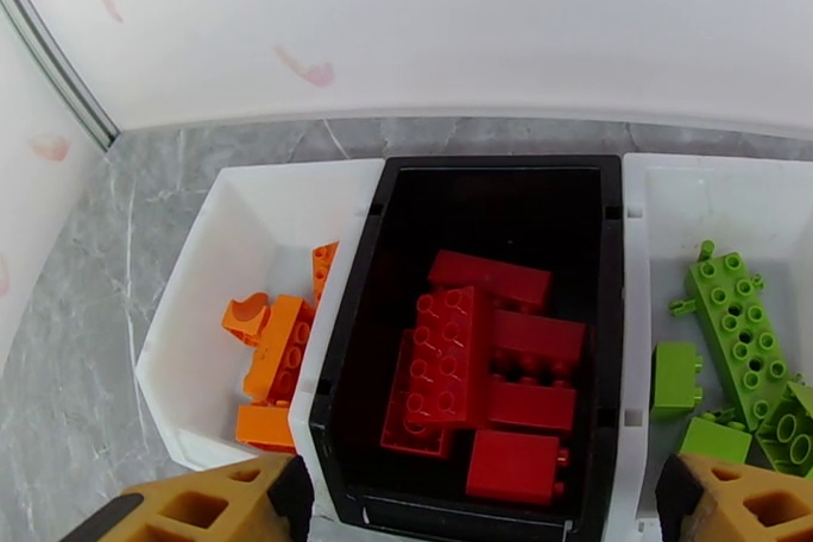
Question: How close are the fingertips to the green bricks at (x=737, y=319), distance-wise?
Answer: 18.6 centimeters

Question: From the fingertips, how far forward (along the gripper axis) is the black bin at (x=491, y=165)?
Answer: 17.2 centimeters

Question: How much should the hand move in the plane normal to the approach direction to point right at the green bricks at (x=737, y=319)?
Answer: right: 12.8 centimeters; down: 5.5 centimeters

